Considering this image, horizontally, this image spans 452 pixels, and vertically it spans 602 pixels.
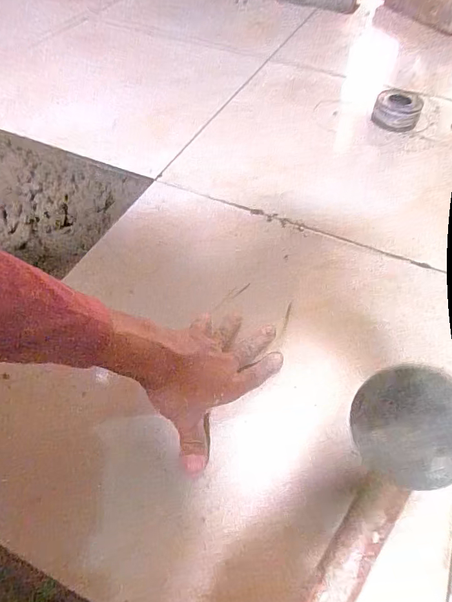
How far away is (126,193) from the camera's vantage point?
2.315 feet

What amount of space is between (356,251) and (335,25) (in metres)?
0.863

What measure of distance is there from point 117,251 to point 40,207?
17.7 cm

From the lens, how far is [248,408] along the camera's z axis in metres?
0.446

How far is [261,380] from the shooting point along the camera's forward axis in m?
0.450

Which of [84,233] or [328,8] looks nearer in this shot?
[84,233]

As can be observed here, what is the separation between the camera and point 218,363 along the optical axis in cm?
40.3

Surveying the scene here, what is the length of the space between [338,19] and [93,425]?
125.6 cm

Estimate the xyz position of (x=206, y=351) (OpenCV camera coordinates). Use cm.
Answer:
(-1.8, 4.8, 40.3)

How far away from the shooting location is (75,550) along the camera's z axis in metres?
0.370

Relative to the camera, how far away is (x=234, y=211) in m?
0.643

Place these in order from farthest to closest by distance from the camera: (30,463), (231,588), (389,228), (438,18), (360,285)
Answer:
(438,18)
(389,228)
(360,285)
(30,463)
(231,588)

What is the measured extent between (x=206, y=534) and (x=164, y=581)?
0.048 metres

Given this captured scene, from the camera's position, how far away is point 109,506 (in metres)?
0.393

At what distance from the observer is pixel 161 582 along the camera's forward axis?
352mm

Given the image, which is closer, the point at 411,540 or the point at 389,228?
the point at 411,540

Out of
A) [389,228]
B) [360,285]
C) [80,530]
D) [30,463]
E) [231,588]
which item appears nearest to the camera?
[231,588]

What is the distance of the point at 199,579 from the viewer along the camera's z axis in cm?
35.2

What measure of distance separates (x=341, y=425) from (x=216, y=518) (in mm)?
153

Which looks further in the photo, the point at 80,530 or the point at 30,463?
the point at 30,463

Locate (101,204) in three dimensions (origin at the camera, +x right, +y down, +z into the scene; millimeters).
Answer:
(-203, -157, 694)

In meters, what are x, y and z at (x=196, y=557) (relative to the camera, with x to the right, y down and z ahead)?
(-0.025, 0.218, 0.363)

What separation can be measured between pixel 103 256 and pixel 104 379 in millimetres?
195
